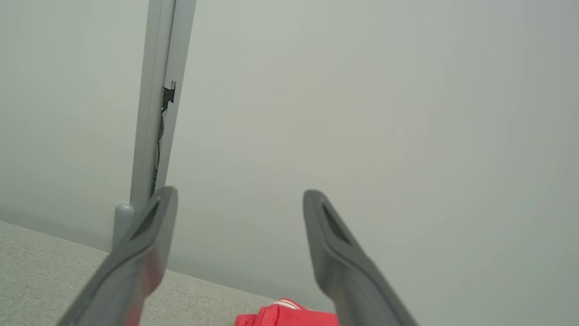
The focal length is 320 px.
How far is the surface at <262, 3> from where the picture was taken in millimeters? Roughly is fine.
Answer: 460 mm.
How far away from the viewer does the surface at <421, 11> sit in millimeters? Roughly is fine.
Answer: 467 mm.
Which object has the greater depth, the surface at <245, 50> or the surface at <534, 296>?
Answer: The surface at <534, 296>.
